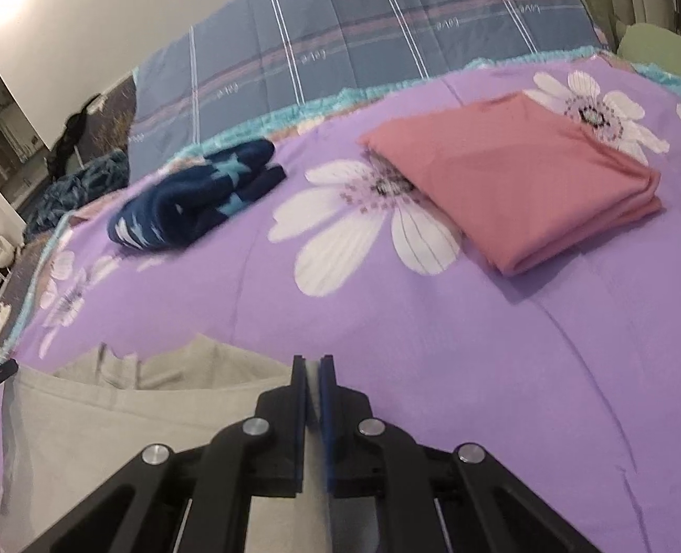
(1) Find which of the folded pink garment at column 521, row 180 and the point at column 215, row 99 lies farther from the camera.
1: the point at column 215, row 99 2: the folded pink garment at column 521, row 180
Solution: 1: the point at column 215, row 99
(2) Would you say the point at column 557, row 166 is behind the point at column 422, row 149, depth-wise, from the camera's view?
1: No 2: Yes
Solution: 1: No
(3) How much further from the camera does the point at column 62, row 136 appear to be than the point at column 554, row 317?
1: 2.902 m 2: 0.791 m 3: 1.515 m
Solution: 2: 0.791 m
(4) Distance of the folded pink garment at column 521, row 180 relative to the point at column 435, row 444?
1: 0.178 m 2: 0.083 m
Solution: 1: 0.178 m
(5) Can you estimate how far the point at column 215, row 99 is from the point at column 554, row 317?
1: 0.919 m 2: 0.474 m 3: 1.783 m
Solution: 1: 0.919 m
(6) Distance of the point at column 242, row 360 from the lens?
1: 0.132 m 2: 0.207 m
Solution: 2: 0.207 m
